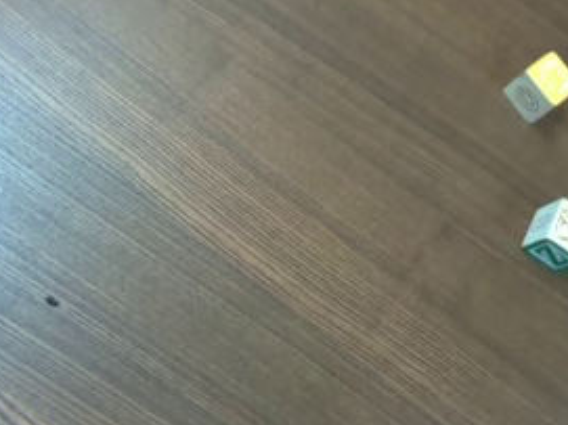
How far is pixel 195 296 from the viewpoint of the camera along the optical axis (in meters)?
0.368

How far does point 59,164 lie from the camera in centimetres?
37.2

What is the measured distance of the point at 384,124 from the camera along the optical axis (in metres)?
0.424

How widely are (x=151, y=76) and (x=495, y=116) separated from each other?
0.224 m

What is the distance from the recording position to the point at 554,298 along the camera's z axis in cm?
41.5

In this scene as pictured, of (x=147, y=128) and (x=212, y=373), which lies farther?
(x=147, y=128)

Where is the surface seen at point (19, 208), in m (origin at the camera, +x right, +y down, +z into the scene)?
(-0.136, -0.003, 0.361)

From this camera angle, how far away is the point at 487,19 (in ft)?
1.536

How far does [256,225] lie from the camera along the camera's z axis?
1.266ft

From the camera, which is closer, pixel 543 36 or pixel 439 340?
pixel 439 340

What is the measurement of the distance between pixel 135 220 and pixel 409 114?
18.3cm

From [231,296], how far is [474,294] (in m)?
0.145

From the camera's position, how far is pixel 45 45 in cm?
39.0

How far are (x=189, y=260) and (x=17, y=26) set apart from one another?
167mm

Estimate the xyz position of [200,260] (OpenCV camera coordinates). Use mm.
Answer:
(-44, 26, 374)

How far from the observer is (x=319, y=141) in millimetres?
410

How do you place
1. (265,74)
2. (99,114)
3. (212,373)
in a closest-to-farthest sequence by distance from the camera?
(212,373) → (99,114) → (265,74)

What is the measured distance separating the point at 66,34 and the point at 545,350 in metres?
0.338

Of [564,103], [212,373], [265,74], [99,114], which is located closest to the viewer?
[212,373]

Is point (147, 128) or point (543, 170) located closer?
point (147, 128)

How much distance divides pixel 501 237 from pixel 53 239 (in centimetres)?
26.2

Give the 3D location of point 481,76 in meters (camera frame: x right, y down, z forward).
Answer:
(0.135, -0.093, 0.452)

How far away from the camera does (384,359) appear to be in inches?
14.97
